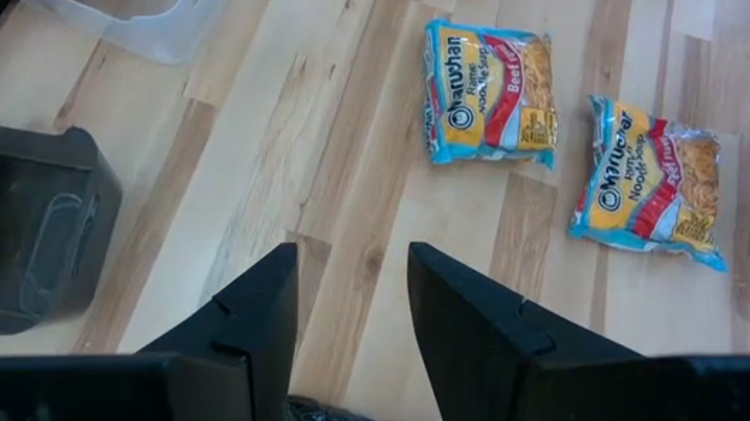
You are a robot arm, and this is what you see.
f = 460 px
From the tips of the fingers, how far is it to the dark bin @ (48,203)?
(1) 68.3 cm
(2) 35.1 cm
(3) 133.2 cm
(4) 259.5 cm
2
does the packet @ (648,206) fall within 90 cm of gripper tips
(1) No
(2) Yes
2
